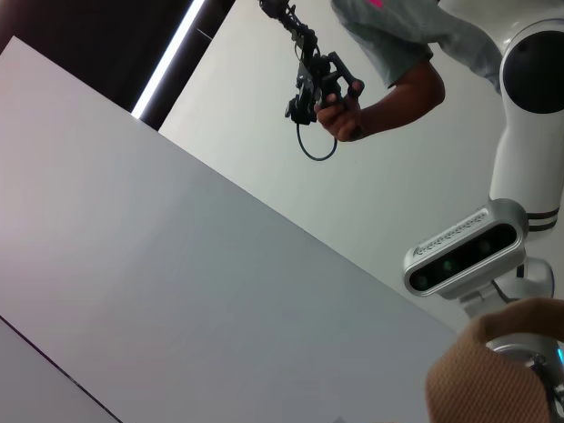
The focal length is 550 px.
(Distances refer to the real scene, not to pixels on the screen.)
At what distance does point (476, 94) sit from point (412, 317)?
1.53m

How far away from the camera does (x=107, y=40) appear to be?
3.45 metres

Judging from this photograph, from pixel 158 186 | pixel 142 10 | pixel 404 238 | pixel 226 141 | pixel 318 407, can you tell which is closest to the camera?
pixel 318 407

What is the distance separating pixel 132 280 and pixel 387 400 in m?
0.43

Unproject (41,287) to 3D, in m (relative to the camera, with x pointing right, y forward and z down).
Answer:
(-0.402, 0.928, 0.126)

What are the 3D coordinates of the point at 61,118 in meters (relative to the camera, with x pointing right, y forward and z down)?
(-0.386, 0.975, -0.163)

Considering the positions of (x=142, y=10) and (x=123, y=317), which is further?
(x=142, y=10)

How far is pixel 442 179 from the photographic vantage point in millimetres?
2085

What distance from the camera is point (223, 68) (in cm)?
254.2

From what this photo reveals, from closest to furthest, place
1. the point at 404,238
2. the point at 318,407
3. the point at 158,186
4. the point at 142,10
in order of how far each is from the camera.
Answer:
the point at 318,407, the point at 158,186, the point at 404,238, the point at 142,10

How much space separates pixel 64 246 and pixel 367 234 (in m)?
1.39

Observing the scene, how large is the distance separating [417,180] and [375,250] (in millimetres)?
311

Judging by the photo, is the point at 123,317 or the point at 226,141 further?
the point at 226,141

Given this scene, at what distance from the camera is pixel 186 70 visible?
12.982 ft

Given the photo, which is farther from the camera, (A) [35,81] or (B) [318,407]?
(A) [35,81]

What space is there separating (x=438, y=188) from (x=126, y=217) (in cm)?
144.0

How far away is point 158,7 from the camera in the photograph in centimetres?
363.3

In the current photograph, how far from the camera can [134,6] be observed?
11.405 feet

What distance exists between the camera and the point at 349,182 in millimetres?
2199

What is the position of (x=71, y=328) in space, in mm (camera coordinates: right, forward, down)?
(-343, 905, 191)

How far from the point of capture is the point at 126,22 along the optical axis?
3.50 meters

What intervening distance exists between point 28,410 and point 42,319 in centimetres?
16.9

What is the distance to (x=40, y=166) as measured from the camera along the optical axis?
0.96 meters
